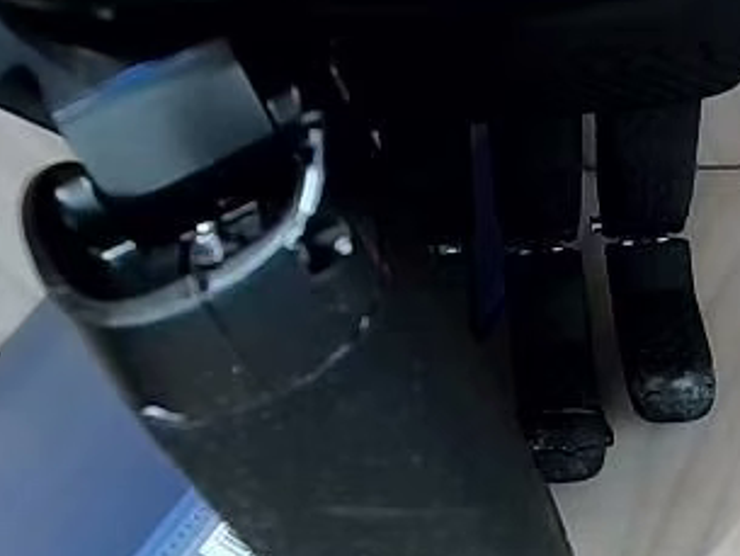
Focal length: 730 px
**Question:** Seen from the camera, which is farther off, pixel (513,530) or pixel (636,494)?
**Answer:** pixel (636,494)

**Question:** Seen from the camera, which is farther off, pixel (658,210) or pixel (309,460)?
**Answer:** pixel (658,210)

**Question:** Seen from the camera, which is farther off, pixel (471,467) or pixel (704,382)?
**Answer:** pixel (704,382)

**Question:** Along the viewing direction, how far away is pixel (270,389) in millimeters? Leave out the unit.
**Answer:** 53

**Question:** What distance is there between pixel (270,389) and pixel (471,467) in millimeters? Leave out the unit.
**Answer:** 20

